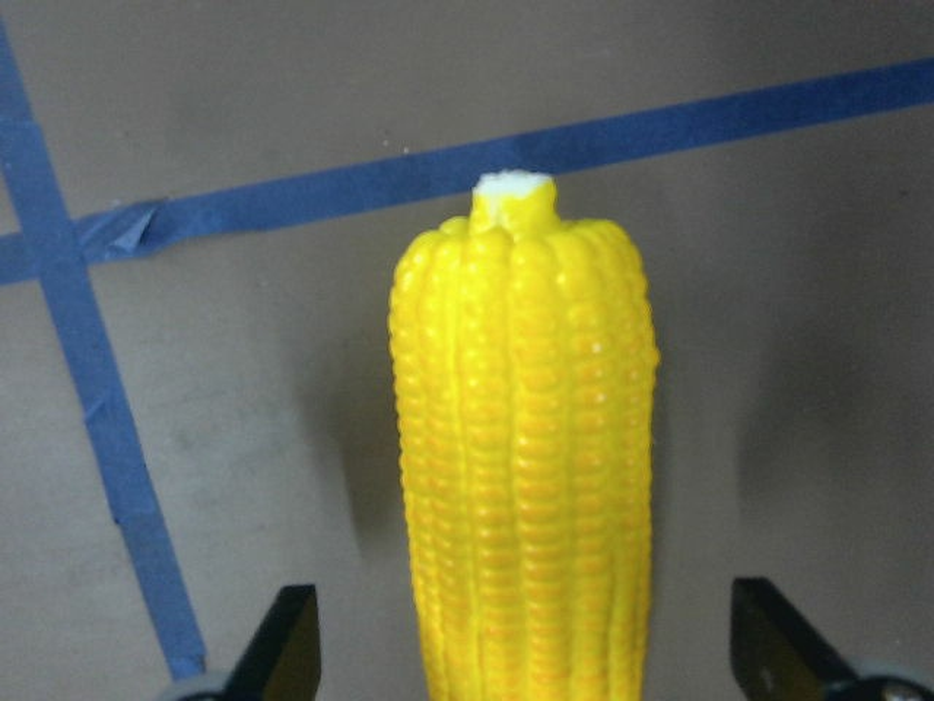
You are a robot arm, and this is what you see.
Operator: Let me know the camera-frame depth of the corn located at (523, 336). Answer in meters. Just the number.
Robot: 0.116
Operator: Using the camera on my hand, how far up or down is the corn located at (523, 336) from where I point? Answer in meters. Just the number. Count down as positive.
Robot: -0.065
